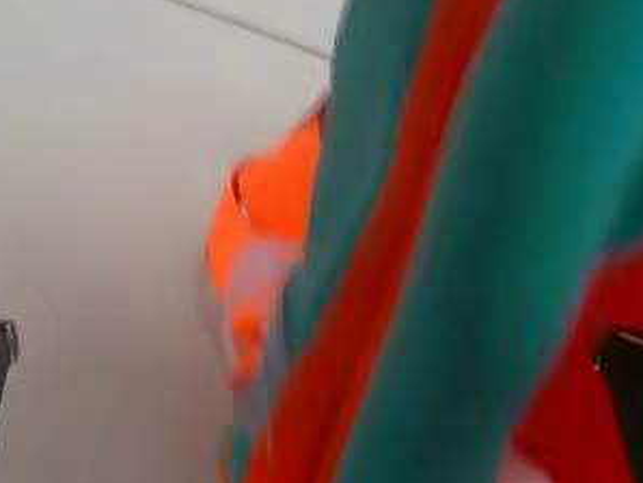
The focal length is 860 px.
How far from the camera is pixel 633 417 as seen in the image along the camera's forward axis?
9.0cm

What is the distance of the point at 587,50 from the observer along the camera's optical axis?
0.073 metres

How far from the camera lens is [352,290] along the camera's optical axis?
97 millimetres

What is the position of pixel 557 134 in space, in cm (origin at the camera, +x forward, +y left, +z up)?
(7.5, -2.0, 0.9)

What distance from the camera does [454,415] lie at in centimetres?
8.5

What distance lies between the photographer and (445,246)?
0.080 meters

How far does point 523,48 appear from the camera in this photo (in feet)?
0.244

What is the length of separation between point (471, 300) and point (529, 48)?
0.023 metres

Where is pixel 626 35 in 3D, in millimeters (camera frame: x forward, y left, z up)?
(73, -25, 17)

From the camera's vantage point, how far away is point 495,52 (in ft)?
0.251

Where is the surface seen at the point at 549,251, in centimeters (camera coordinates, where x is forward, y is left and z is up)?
(7.8, -2.0, -0.1)

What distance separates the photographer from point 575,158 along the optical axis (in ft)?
0.248

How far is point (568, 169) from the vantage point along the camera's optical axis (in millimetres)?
76
